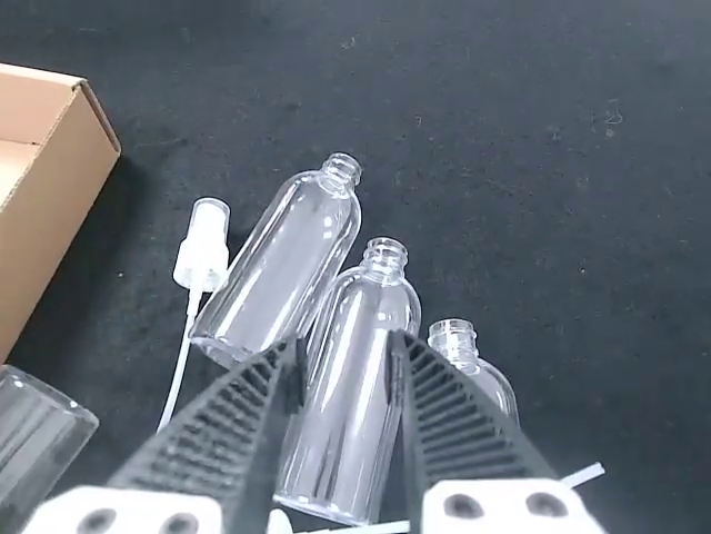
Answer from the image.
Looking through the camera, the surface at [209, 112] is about 26 cm away.
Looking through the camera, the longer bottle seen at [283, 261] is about 20 cm away.
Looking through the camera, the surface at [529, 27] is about 28 cm away.
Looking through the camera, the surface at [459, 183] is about 24 cm away.
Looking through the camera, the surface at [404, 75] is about 27 cm away.
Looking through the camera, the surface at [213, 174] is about 25 cm away.
